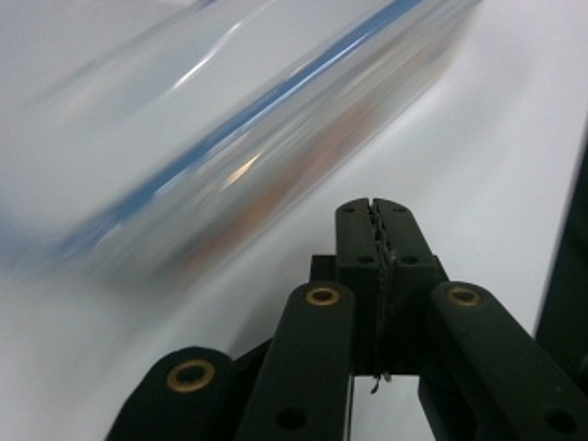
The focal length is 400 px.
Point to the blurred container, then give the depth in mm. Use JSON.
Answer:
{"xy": [219, 138], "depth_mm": 171}

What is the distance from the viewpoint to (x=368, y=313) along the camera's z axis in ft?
0.26

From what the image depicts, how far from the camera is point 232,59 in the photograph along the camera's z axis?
0.625 feet

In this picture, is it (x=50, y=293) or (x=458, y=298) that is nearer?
(x=458, y=298)

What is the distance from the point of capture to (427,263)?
0.08 m

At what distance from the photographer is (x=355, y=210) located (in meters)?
0.11

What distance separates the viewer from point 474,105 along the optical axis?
17.5cm

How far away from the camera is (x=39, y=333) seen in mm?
139

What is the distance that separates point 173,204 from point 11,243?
0.06m

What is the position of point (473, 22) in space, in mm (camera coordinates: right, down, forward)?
(93, -103, 198)

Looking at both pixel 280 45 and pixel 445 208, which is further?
pixel 280 45

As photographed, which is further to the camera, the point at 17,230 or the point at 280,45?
the point at 280,45

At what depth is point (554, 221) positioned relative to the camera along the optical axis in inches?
5.94

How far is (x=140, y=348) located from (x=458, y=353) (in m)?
0.11

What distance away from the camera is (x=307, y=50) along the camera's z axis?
19.2 centimetres

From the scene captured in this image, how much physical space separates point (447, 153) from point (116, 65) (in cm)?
15.4

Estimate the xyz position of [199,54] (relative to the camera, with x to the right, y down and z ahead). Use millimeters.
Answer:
(-44, -78, 192)

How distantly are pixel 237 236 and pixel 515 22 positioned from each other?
0.18 meters
